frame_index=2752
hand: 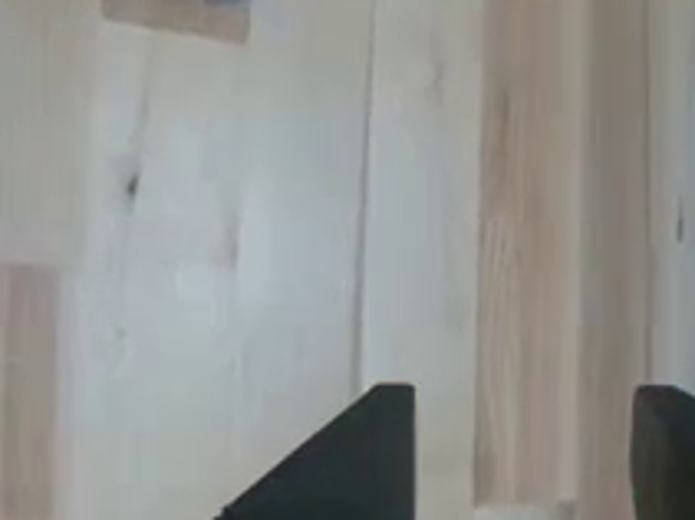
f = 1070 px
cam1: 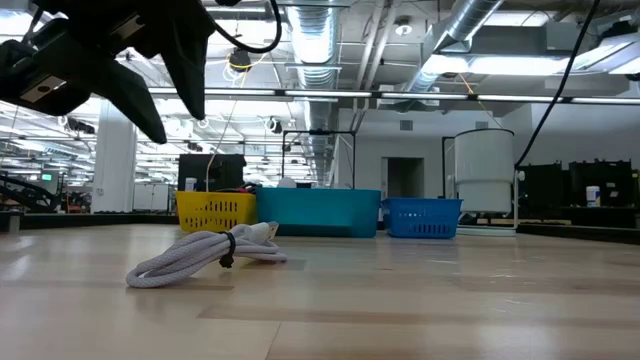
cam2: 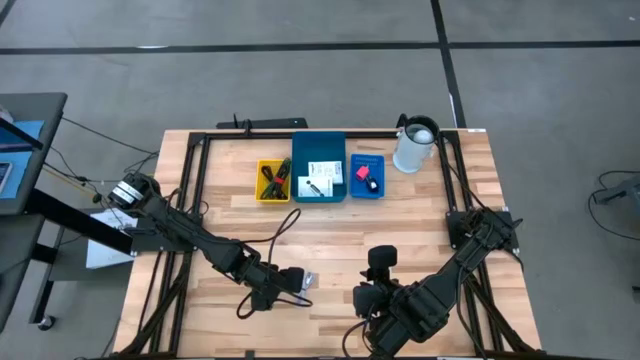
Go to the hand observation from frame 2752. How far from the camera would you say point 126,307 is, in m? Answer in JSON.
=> {"value_m": 0.318}
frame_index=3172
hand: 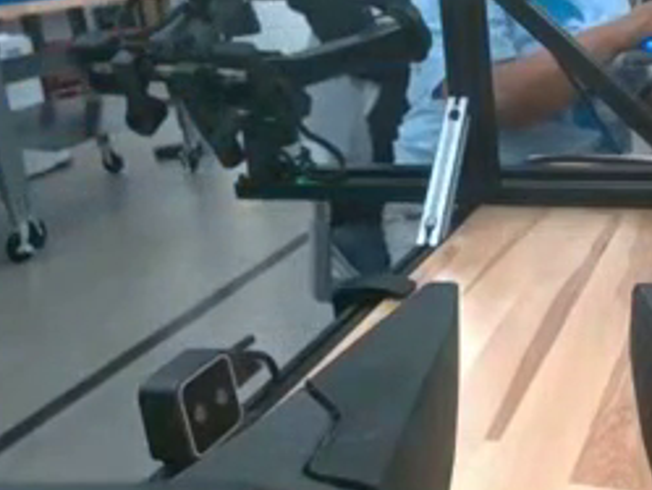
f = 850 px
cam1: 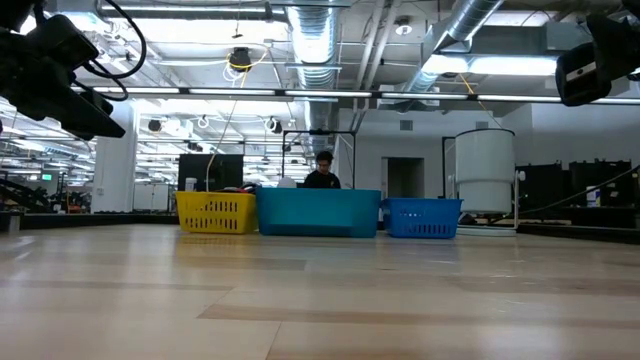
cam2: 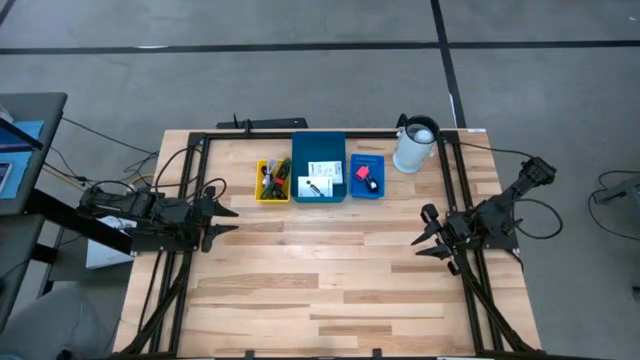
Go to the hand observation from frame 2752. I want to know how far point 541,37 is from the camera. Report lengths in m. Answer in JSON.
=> {"value_m": 0.392}
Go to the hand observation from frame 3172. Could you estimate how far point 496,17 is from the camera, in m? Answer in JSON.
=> {"value_m": 0.804}
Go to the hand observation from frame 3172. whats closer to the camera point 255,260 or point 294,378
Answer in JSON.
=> {"value": "point 294,378"}
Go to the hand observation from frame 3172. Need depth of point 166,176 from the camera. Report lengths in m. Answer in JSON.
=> {"value_m": 4.652}
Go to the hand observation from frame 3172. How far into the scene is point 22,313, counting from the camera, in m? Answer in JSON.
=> {"value_m": 3.114}
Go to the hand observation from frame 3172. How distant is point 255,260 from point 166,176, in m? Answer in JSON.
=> {"value_m": 1.583}
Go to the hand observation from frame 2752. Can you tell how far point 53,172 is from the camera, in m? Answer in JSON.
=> {"value_m": 0.312}
